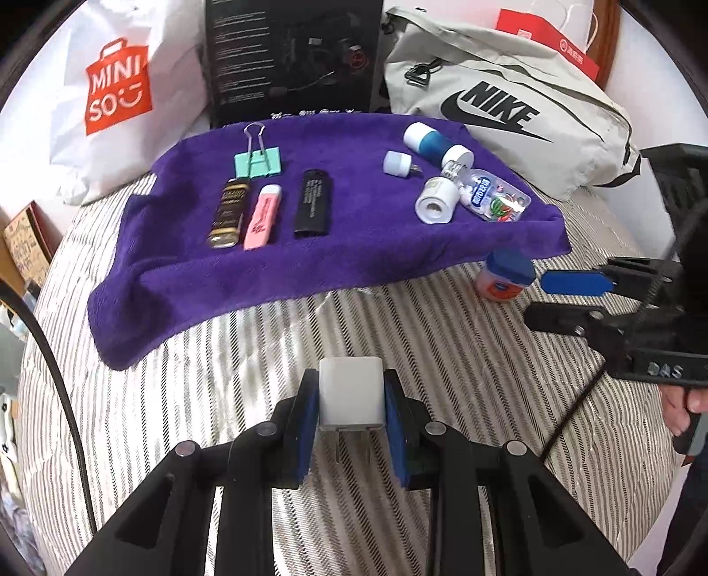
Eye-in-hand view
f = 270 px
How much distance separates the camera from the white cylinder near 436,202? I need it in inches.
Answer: 7.1 in or so.
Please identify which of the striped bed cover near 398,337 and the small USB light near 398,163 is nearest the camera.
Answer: I'd say the striped bed cover.
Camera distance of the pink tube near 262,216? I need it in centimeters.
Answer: The depth is 17.4 cm.
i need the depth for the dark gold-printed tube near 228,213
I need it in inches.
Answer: Around 7.0 in.
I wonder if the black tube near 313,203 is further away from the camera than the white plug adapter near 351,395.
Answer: Yep.
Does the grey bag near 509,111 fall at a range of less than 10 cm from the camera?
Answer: Nope.
